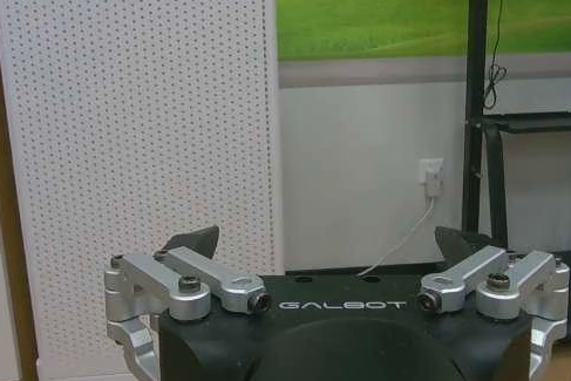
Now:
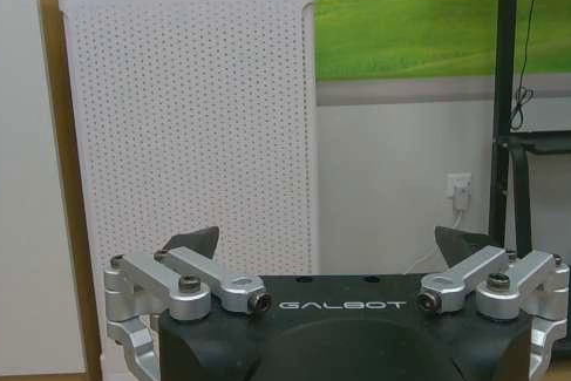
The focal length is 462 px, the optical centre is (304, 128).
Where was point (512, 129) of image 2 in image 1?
[485, 109]
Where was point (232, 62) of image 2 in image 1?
[184, 25]
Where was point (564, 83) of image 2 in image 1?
[536, 64]
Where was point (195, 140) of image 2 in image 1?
[143, 112]
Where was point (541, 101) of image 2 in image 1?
[512, 82]
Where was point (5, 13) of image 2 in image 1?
out of view
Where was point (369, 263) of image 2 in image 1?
[339, 254]
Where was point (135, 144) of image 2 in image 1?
[74, 118]
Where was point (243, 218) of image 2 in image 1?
[198, 200]
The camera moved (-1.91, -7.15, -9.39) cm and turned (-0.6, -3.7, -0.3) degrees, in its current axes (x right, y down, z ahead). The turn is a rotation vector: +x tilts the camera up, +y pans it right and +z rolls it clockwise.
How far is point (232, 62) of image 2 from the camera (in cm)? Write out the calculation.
In image 1: (184, 25)
Lens distortion: small
Without the rotation = (184, 25) rotated by (0.6, 3.7, 0.3) degrees = (216, 21)
Disparity in y = 21 - 62 = -41 px
Pixels from centre = 21 - 128 = -107 px
Depth = (focal length × move down - pixels from centre × move ahead) / disparity = (462 × (-7.15) - (-107) × (-9.39)) / (-41) = (-3303.3 - 1004.73) / (-41) = -4308.03 / (-41) = 105.1 cm
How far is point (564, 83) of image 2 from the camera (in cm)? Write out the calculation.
In image 1: (536, 64)
Lens distortion: small
Without the rotation = (536, 64) rotated by (0.6, 3.7, 0.3) degrees = (575, 58)
Disparity in y = 58 - 83 = -25 px
Pixels from centre = 58 - 128 = -70 px
Depth = (focal length × move down - pixels from centre × move ahead) / disparity = (462 × (-7.15) - (-70) × (-9.39)) / (-25) = (-3303.3 - 657.3) / (-25) = -3960.6 / (-25) = 158.4 cm
